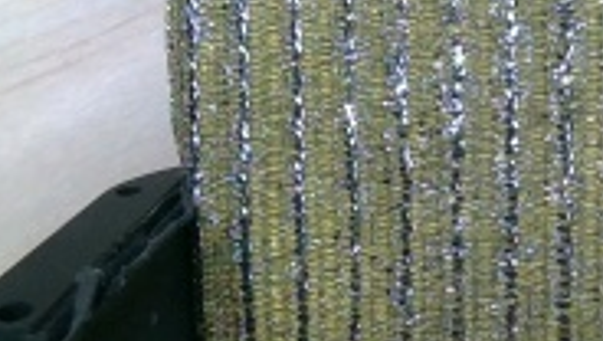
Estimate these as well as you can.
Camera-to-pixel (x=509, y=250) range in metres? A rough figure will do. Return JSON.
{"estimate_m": 0.08}

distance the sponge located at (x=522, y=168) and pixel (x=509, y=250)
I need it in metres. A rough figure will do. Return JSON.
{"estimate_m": 0.01}

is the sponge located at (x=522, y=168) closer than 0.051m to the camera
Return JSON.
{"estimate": false}

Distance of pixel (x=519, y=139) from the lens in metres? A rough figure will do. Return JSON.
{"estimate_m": 0.08}

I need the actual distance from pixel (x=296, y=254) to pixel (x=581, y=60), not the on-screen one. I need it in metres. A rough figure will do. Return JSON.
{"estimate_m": 0.04}

